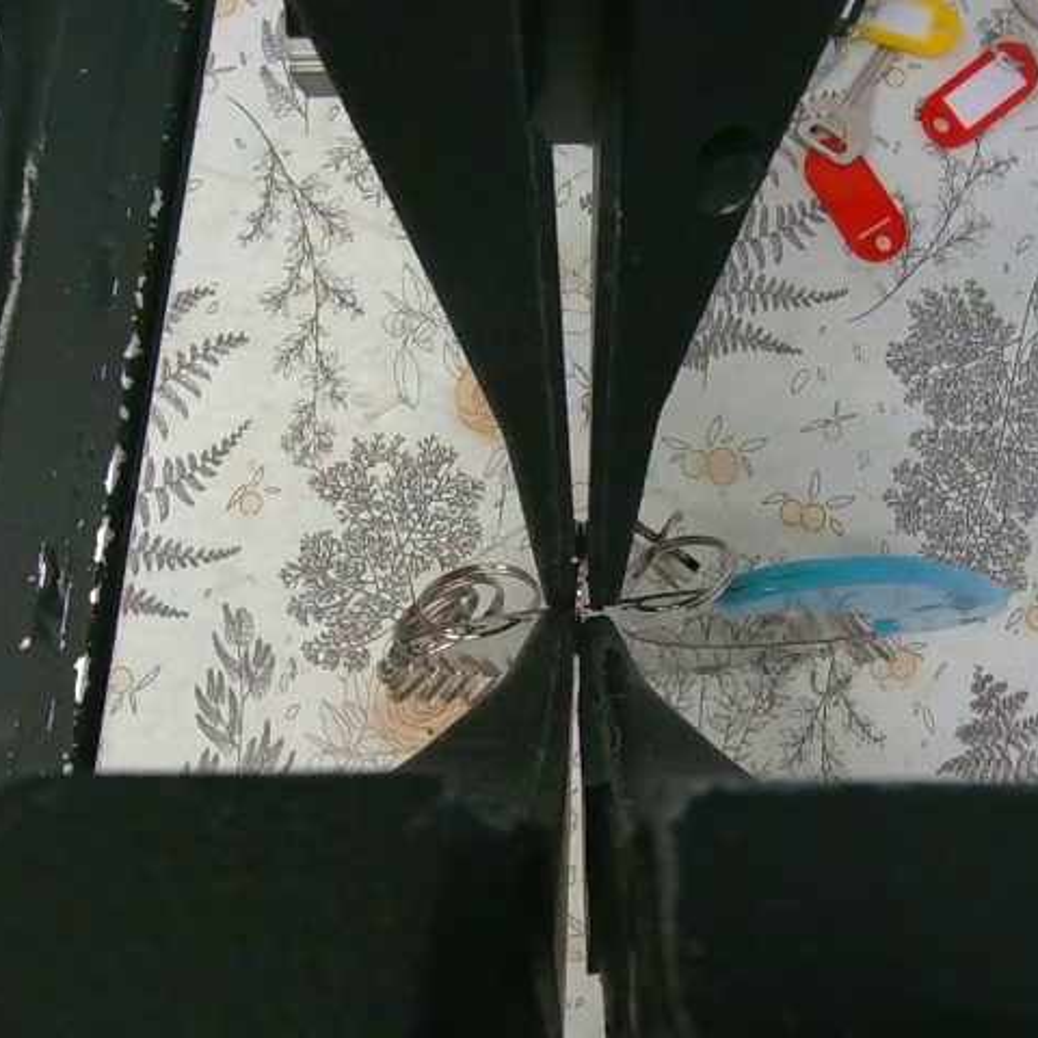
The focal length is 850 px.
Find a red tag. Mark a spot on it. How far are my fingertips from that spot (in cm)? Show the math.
Where the fingertips would meet: pixel (579, 634), depth ≈ 14.9 cm
Red tag: pixel (1004, 74), depth ≈ 30.3 cm
Ahead = object depth - fingertip depth = 30.3 - 14.9 = 15.4 cm
Right of the fingertips ≈ 15.3 cm
Down from the fingertips ≈ -18.3 cm
Total distance = sqrt(ahead^2 + right^2 + down^2) = sqrt(15.4^2 + 15.3^2 + (-18.3)^2) = 28.4 cm
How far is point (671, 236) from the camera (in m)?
0.094
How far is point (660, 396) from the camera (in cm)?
11.1
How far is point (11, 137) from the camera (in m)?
0.282
